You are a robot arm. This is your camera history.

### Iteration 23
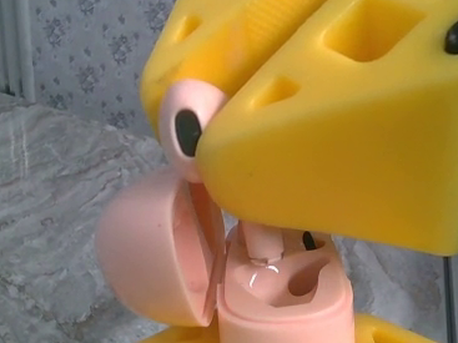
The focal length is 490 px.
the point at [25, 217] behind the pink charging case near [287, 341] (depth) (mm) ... 497
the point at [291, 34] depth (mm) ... 82

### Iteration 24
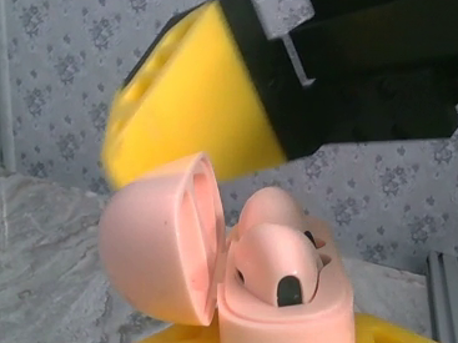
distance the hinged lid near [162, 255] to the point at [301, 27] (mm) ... 117
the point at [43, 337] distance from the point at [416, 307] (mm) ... 420
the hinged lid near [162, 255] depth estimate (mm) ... 67

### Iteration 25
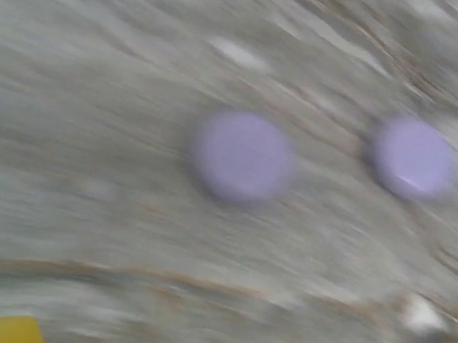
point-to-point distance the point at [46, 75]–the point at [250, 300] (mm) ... 154
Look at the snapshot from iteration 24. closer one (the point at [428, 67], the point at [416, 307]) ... point at [428, 67]
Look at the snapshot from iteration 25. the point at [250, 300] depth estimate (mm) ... 238
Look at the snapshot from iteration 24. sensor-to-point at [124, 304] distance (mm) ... 549
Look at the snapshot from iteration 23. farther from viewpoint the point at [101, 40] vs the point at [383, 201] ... point at [101, 40]
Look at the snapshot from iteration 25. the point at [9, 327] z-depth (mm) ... 87
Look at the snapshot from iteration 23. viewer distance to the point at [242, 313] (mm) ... 67
